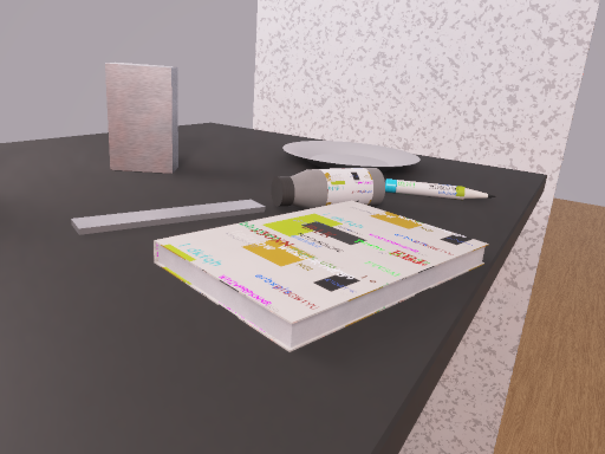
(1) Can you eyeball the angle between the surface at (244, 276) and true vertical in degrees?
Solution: Around 90°
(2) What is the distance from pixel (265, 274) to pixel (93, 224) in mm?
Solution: Around 185 millimetres
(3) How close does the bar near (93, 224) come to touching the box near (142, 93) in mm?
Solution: Around 155 millimetres
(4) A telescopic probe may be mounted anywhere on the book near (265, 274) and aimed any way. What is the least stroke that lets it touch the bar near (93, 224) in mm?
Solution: Around 58 millimetres
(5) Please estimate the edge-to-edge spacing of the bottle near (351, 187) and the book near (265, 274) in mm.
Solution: Around 11 millimetres
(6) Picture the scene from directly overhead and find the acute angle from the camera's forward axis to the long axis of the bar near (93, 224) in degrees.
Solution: Around 54°
